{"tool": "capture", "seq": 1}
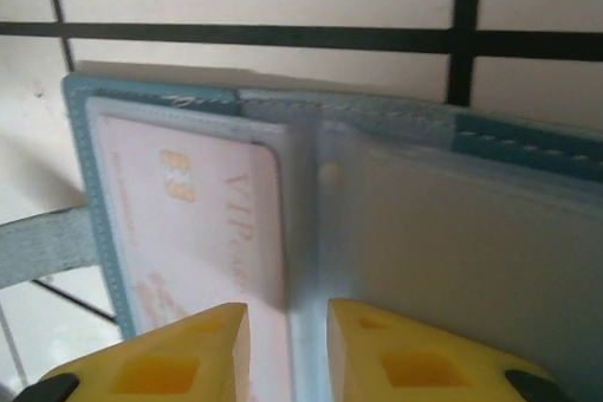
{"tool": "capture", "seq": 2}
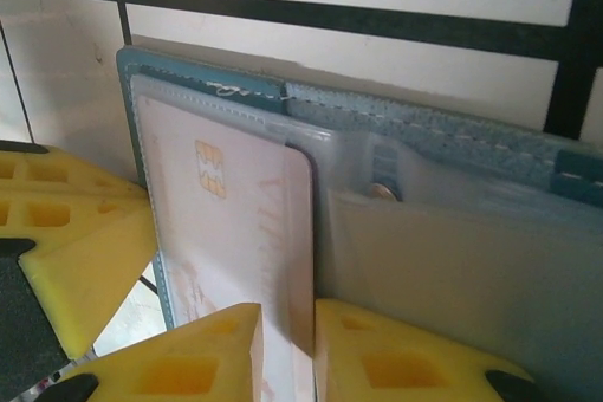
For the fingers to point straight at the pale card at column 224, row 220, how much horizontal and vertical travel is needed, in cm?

left: 1.4 cm; up: 1.4 cm

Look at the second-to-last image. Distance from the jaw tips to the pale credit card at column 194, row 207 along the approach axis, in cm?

2.0 cm

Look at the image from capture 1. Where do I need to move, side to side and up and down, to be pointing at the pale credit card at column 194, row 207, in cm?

left: 2.1 cm; up: 1.5 cm

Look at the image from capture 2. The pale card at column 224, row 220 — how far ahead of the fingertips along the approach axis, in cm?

1.7 cm

